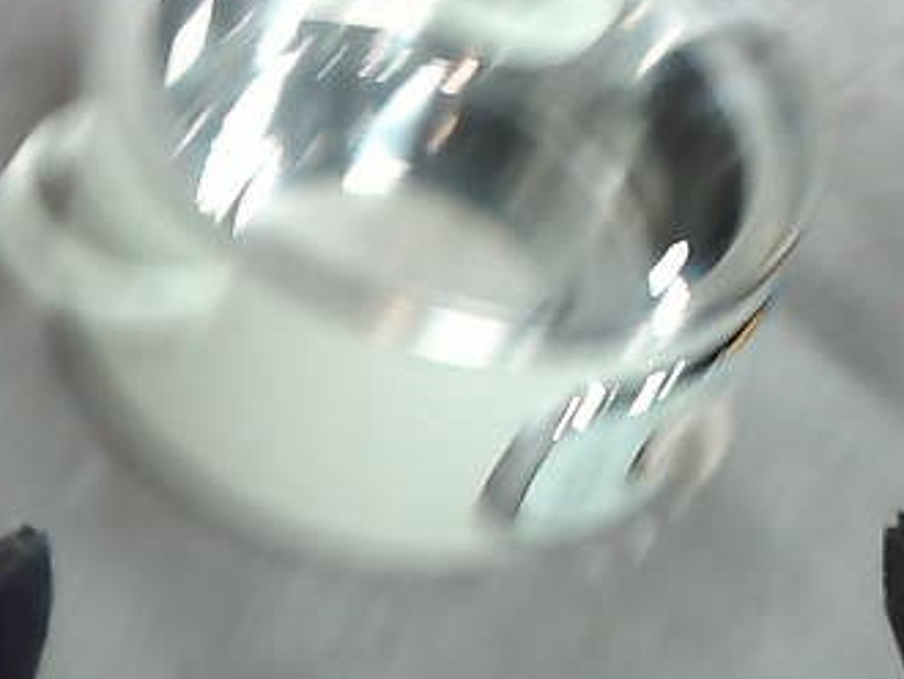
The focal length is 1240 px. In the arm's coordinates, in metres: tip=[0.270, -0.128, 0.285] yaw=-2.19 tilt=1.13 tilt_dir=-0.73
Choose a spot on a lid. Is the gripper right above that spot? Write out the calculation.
Lid: at (458, 193)
Where the gripper would land: below the picture
Offset right in the picture ≈ 0.048 m
Offset up in the picture ≈ 0.326 m
Picture right, in the arm's axes = (cos(yaw), sin(yaw)) = (cos(-2.19), sin(-2.19)) = (-0.580, -0.814)
Picture up, in the arm's axes = (-sin(yaw), cos(yaw)) = (0.814, -0.580)
Move = offset right × picture right + offset up × picture up = 0.048 × (-0.580, -0.814) + 0.326 × (0.814, -0.580) = (0.238, -0.228) m
Goal = tip + move = (0.270, -0.128) + (0.238, -0.228) = (0.508, -0.356) m
Distance to move = √(0.238² + (-0.228)²) = 0.330 m
Lined up (within 0.02 m)? 0.330 ≥ 0.02, so no
